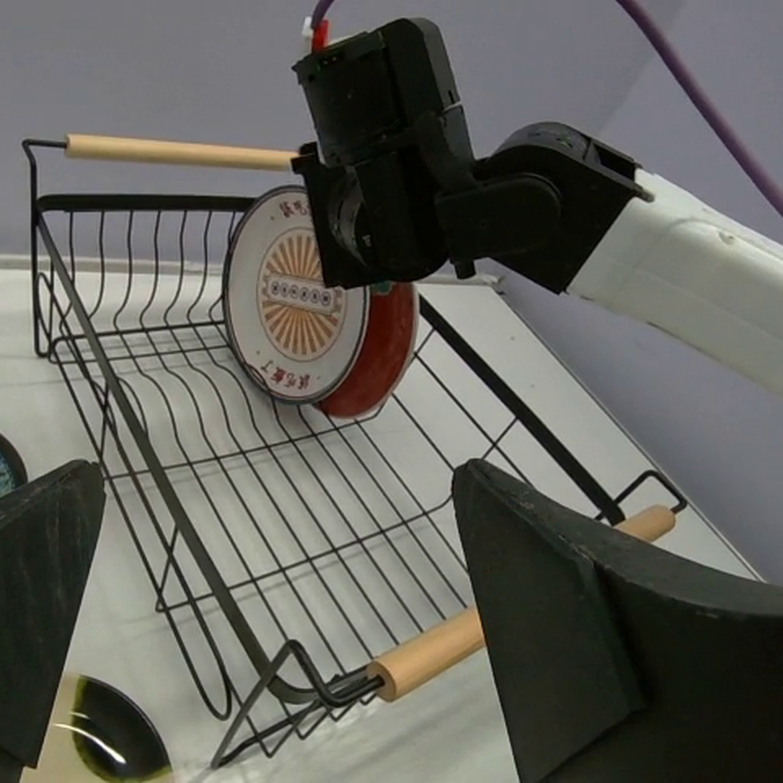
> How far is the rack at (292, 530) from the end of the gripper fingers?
0.401 m
